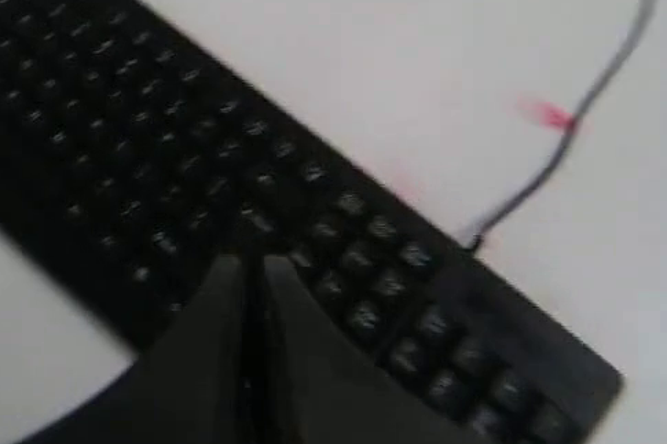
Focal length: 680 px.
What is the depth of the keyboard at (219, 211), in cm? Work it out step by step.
Physical size ≈ 13.7 cm
Opposite edges: (125, 336), (292, 117)
Apparent size = √((292 − 125)² + (336 − 117)²) = 275 px
Distance from the camera = focal length × physical size / apparent size = 680 × 13.7 / 275 = 33.9 cm
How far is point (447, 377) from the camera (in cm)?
29.2
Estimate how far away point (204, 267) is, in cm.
32.2
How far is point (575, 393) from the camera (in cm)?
28.8
